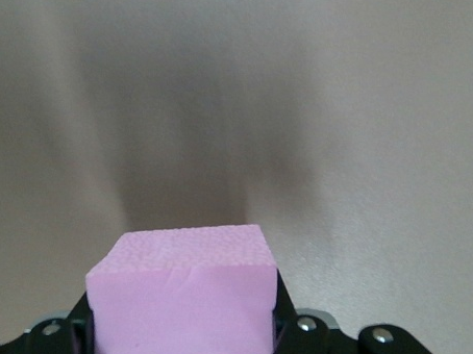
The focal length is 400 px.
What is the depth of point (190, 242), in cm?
15.3
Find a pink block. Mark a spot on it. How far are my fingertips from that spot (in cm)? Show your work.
Where the fingertips would meet: at (190, 283), depth ≈ 16.4 cm
Pink block: at (180, 297), depth ≈ 12.0 cm
Forward = object depth - fingertip depth = 12.0 - 16.4 = -4.4 cm
Right of the fingertips ≈ 0.0 cm
Down from the fingertips ≈ -1.2 cm
Total distance = sqrt(forward^2 + right^2 + down^2) = sqrt((-4.4)^2 + 0.0^2 + (-1.2)^2) = 4.6 cm
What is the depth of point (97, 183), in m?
0.228
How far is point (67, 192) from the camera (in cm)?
23.0
